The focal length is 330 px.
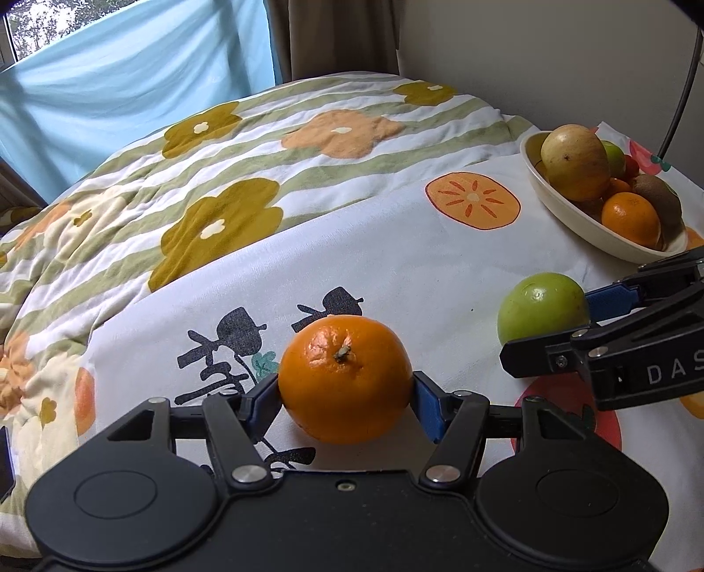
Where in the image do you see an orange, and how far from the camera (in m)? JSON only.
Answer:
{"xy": [346, 379], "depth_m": 0.120}

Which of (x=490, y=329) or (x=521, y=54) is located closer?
(x=490, y=329)

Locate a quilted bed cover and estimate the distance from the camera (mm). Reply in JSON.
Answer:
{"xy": [228, 175], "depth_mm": 642}

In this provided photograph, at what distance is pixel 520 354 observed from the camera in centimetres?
13.5

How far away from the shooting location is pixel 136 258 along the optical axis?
542 millimetres

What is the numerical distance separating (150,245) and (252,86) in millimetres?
1065

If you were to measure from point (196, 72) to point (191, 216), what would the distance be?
0.948 meters

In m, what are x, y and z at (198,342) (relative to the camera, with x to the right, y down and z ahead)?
(-0.096, 0.024, 0.197)

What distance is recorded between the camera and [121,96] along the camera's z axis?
0.877 meters

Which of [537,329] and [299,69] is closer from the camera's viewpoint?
[537,329]

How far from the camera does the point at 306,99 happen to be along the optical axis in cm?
86.4

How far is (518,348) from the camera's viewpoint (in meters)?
0.136

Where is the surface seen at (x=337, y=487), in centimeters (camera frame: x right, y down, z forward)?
(-0.2, 3.8, 6.1)

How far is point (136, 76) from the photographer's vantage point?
0.860 meters

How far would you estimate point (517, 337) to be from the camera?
0.488ft

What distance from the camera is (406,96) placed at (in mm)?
862

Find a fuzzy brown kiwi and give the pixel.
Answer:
[659, 198]

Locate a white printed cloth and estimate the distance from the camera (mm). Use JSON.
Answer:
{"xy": [396, 272], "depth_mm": 217}

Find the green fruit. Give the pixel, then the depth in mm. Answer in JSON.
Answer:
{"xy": [543, 309], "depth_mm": 139}

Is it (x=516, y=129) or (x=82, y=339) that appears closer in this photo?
(x=82, y=339)

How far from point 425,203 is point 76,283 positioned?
27.38 inches

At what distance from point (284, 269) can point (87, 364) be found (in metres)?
0.173
